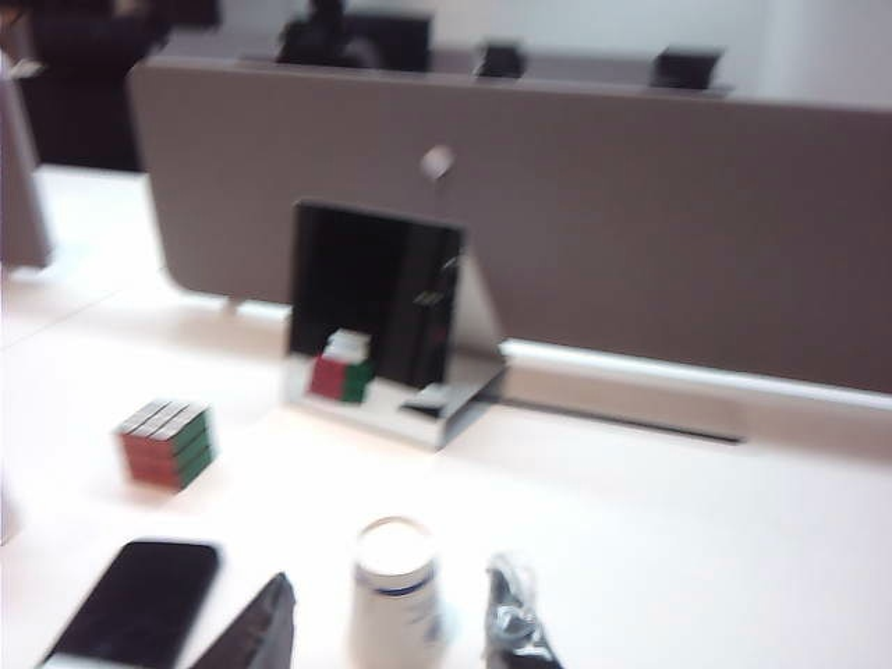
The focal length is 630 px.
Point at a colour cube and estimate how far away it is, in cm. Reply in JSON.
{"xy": [165, 438], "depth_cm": 54.5}
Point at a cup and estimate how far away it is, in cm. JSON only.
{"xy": [397, 616], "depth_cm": 39.5}
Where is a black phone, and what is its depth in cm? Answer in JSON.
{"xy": [137, 613], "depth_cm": 43.8}
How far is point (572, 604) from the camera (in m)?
0.474
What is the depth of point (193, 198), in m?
0.851
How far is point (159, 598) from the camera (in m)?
0.452
